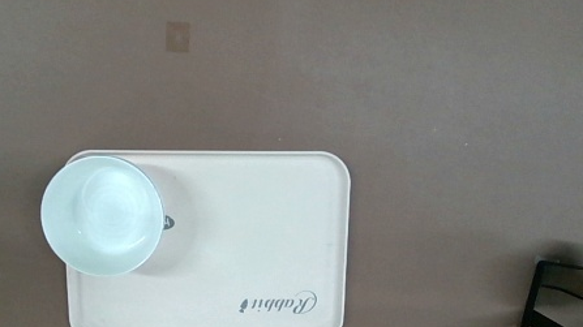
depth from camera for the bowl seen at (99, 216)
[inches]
21 in
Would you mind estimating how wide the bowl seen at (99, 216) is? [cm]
12 cm
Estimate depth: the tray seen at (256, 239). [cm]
56 cm
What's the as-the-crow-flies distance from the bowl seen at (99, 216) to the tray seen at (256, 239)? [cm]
17 cm
